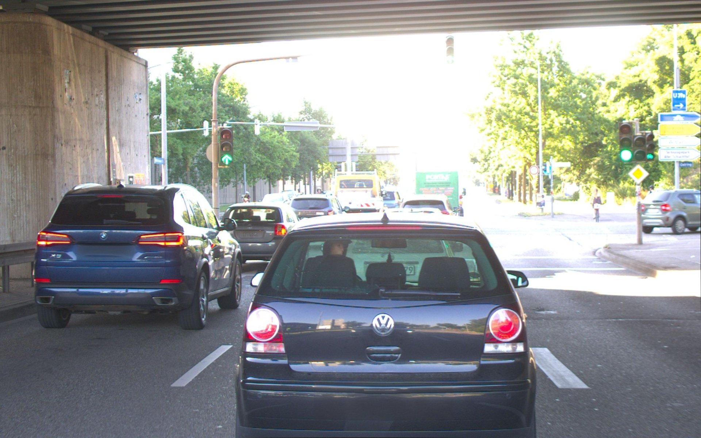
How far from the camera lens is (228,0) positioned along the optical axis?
76.2ft

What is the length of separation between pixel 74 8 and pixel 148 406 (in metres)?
16.0

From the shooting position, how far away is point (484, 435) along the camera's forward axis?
600cm

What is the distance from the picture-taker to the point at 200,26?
26.4 meters

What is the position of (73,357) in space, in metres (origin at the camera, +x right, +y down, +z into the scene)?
(-2.67, 1.39, 12.19)

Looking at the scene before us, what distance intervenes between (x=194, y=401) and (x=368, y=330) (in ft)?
12.9

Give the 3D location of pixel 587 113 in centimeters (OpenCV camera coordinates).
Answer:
(1500, -629, 7856)

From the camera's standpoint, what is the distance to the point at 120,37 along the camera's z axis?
27.9 metres

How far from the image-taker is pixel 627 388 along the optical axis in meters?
10.5

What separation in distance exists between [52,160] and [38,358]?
1086cm

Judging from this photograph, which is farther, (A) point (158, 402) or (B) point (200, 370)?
(B) point (200, 370)

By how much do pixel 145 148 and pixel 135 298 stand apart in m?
15.6

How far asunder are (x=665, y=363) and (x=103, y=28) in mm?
17780

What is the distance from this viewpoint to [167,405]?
9.38 m

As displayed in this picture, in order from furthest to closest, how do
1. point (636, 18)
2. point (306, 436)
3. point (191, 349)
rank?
point (636, 18)
point (191, 349)
point (306, 436)

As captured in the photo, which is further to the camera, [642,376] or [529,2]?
[529,2]

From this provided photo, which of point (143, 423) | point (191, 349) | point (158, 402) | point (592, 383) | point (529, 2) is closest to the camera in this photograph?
point (143, 423)

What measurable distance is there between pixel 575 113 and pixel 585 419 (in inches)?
2832

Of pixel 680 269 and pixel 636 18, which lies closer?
pixel 680 269

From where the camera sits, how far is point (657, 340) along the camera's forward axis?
45.5 ft

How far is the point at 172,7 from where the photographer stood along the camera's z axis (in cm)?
2364

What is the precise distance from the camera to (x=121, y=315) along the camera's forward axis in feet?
47.1

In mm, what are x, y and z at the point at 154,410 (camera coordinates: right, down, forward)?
(-1416, 1421, 9149)
